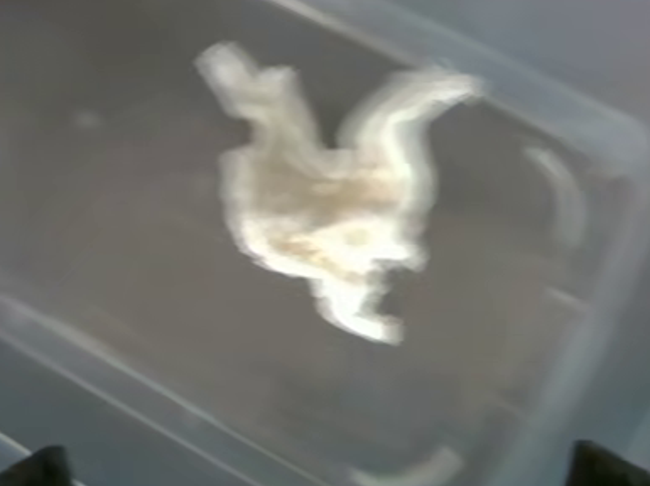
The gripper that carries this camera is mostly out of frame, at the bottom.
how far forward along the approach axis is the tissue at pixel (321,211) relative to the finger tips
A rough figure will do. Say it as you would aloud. Fourteen centimetres.
